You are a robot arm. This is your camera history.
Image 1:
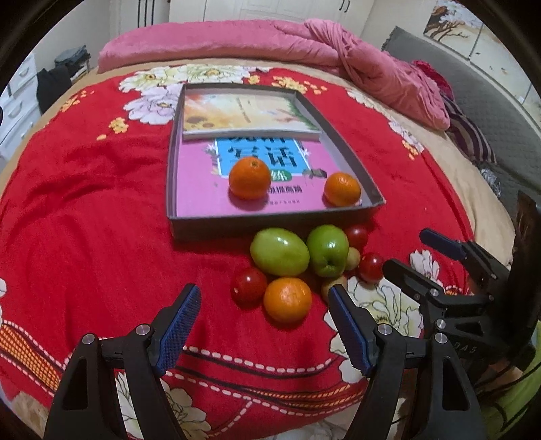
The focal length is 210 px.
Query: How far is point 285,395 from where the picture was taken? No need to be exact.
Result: 13 cm
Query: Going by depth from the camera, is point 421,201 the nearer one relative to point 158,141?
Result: no
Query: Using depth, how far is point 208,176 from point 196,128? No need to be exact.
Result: 8 cm
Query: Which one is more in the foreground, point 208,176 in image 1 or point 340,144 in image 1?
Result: point 208,176 in image 1
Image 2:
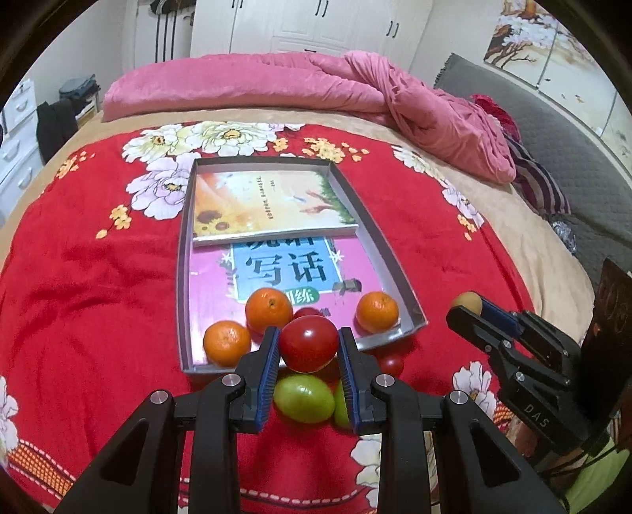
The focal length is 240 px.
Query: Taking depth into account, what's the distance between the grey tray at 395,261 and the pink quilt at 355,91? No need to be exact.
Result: 66 cm
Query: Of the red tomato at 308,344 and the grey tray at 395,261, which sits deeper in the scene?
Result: the grey tray
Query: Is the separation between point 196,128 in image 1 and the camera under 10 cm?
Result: no
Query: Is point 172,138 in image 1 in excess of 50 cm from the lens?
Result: no
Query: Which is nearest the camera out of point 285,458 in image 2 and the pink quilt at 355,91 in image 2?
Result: point 285,458 in image 2
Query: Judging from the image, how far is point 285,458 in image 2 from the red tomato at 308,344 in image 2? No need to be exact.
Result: 13 cm
